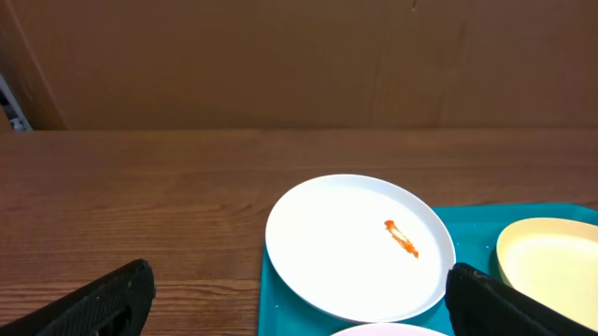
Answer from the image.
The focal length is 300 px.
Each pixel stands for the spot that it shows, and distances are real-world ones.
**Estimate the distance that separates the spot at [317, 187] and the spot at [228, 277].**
14.1 centimetres

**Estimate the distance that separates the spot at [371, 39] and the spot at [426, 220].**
34.6 centimetres

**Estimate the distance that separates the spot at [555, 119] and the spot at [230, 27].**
67.3 centimetres

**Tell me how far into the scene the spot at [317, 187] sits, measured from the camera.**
36.4 centimetres

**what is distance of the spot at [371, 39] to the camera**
52.8 centimetres

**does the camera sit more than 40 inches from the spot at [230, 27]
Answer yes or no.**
No

